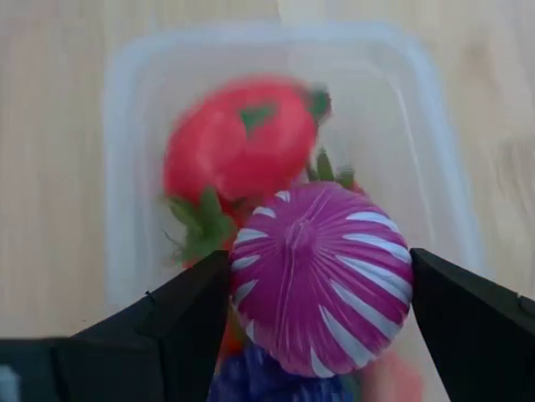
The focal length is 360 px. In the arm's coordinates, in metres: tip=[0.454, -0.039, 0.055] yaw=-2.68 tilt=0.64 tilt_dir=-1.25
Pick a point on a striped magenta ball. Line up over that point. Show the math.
Striped magenta ball: pixel (322, 274)
Where the gripper would land: (317, 264)
Error right in the image ≈ -0.004 m
Error up in the image ≈ -0.005 m
Image right, in the arm's axes = (cos(yaw), sin(yaw)) = (cos(-2.68), sin(-2.68)) = (-0.895, -0.445)
Image up, in the arm's axes = (-sin(yaw), cos(yaw)) = (0.445, -0.895)
Move = error right × image right + error up × image up = -0.004 × (-0.895, -0.445) + (-0.005) × (0.445, -0.895) = (0.001, 0.006) m
Target = tip + move = (0.454, -0.039) + (0.001, 0.006) = (0.455, -0.033) m
Distance to move = √(0.001² + 0.006²) = 0.006 m
Lined up before the move (within 0.02 m)? 0.006 < 0.02, so yes
